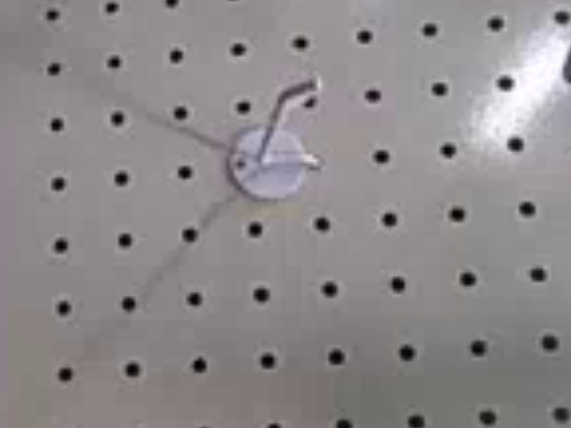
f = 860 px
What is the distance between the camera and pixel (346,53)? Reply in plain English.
The distance from the camera to pixel (346,53) is 40.9 cm.
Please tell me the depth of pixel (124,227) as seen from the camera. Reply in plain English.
The depth of pixel (124,227) is 37.9 cm.
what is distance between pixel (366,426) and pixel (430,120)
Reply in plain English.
Pixel (366,426) and pixel (430,120) sit about 13.7 cm from each other.
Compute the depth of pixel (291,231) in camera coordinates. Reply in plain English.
Relative to the camera, pixel (291,231) sits at a depth of 38.5 cm.
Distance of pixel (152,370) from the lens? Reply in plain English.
From the lens, pixel (152,370) is about 36.4 cm away.
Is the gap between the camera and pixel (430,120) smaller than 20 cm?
no
